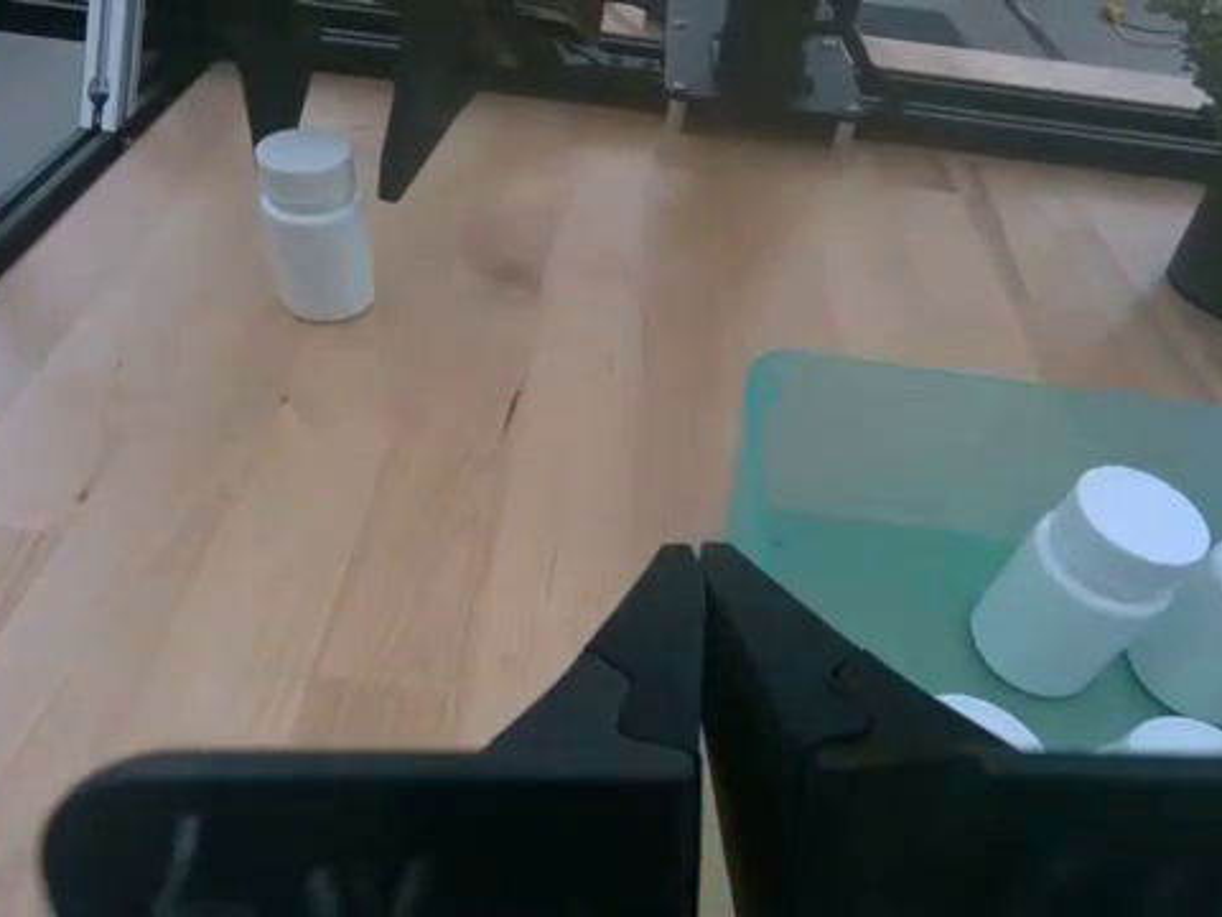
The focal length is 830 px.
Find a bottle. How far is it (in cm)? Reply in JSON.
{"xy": [1080, 589], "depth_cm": 23.3}
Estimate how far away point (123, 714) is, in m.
0.229
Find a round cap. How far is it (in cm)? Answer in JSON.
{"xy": [304, 156], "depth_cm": 31.2}
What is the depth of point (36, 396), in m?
0.309
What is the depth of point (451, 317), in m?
0.368
